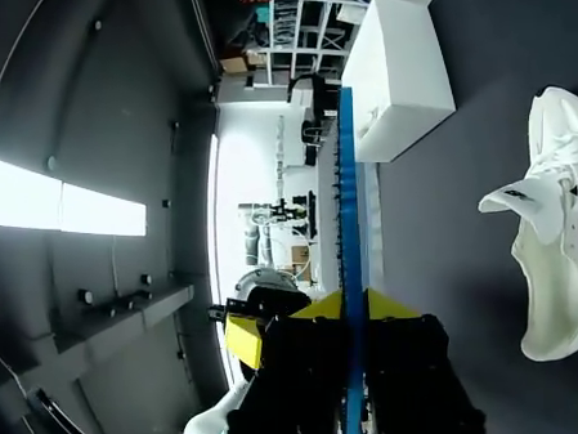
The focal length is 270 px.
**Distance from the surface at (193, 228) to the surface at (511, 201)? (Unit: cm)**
507.0

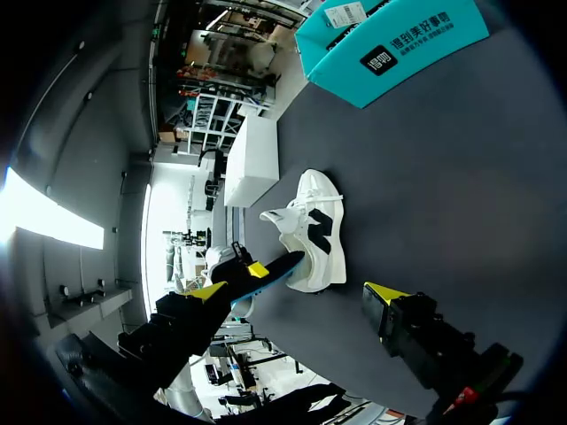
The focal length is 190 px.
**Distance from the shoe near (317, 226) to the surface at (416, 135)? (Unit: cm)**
26.8

